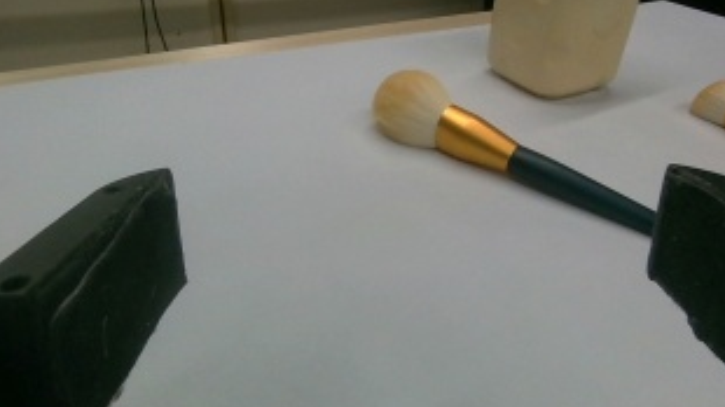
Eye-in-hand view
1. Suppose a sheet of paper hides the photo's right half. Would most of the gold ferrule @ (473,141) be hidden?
yes
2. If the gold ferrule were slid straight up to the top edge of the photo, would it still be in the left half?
no
